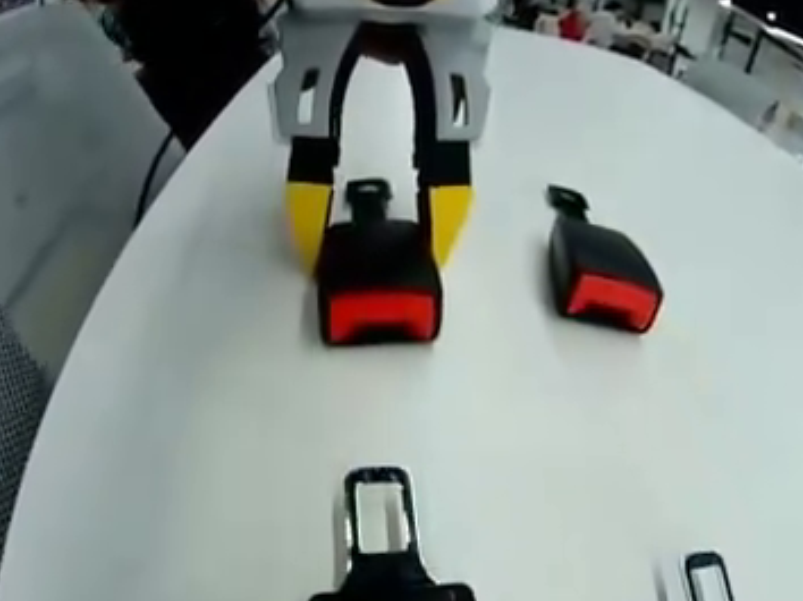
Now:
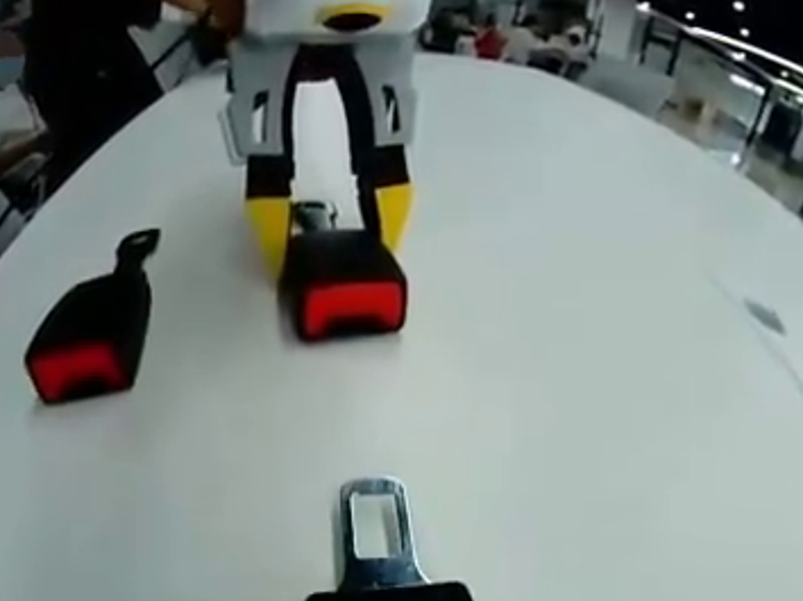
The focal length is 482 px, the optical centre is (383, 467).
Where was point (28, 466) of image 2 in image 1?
[310, 411]
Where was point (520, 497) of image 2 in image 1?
[760, 489]
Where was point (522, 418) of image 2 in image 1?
[751, 423]
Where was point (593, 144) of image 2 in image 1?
[722, 155]
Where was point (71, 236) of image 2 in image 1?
[262, 170]
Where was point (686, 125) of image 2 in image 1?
[765, 127]
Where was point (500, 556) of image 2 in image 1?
[755, 535]
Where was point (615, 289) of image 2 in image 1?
[783, 314]
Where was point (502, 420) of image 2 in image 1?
[740, 423]
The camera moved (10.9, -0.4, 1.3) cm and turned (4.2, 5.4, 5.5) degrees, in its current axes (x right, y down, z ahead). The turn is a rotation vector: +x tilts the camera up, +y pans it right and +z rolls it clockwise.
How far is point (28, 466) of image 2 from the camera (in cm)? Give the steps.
Same point in image 1: (310, 411)
Lens distortion: too large to triangulate
Estimated depth ≈ 17.0 cm
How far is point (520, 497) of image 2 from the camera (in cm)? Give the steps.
Same point in image 1: (760, 489)
Lens distortion: too large to triangulate
Estimated depth ≈ 17.7 cm
